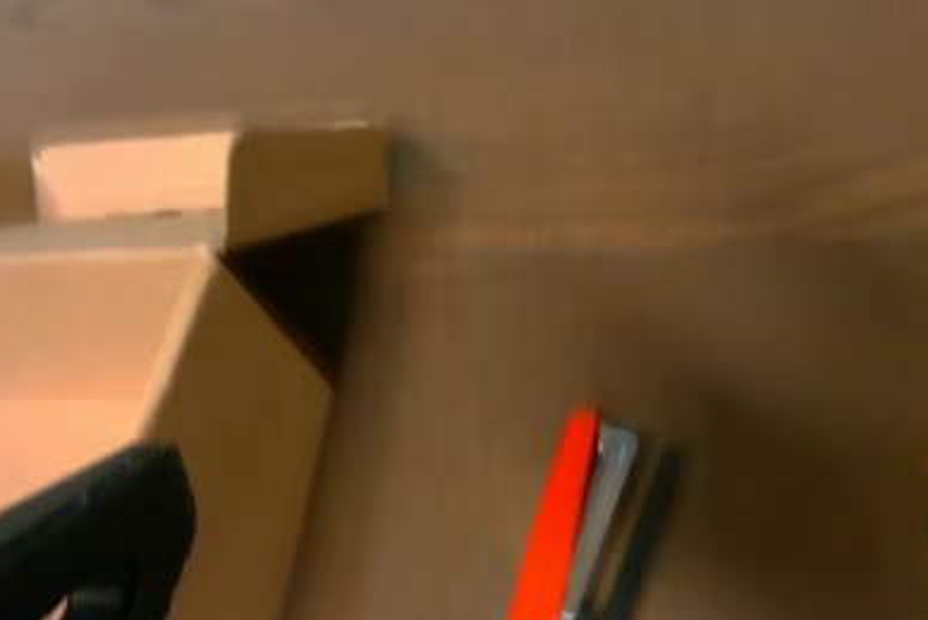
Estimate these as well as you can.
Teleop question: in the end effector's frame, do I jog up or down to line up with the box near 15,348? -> down
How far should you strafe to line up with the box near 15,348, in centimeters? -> left: 21.5 cm
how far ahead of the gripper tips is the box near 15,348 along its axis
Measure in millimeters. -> 181 mm
